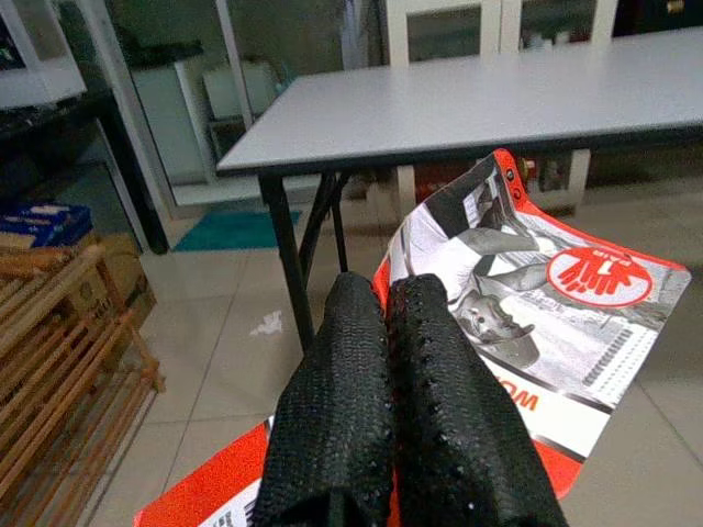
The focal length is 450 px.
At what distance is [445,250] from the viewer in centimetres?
13.3

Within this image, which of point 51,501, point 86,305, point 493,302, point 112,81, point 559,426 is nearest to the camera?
point 559,426

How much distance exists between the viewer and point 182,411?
1.094m

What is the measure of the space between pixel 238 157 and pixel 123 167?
1.250 metres

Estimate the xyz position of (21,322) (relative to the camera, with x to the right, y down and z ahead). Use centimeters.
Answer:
(-57.6, 11.2, 77.4)

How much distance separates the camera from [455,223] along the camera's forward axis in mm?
138

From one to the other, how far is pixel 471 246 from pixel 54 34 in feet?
5.194

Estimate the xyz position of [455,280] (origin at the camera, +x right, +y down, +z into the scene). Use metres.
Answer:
(0.030, 0.006, 0.130)

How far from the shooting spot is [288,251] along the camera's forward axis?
0.735 meters

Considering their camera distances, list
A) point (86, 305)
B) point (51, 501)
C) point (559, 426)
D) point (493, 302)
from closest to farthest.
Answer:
point (559, 426) → point (493, 302) → point (51, 501) → point (86, 305)

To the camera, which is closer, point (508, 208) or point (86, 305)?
point (508, 208)

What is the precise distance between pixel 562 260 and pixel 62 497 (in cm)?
115.6

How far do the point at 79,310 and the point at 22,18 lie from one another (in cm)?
78.6

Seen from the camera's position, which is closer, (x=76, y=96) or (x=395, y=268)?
(x=395, y=268)

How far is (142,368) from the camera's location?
1251mm

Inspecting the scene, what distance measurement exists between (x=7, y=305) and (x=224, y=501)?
97.1cm

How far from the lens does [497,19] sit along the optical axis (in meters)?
1.360

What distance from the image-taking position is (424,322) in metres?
0.074

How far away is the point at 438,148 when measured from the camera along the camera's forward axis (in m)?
0.562

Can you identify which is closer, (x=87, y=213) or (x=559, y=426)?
(x=559, y=426)

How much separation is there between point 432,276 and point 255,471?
56mm

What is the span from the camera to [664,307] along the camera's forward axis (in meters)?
0.128

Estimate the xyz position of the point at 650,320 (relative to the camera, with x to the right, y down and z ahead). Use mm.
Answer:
(84, 17, 124)
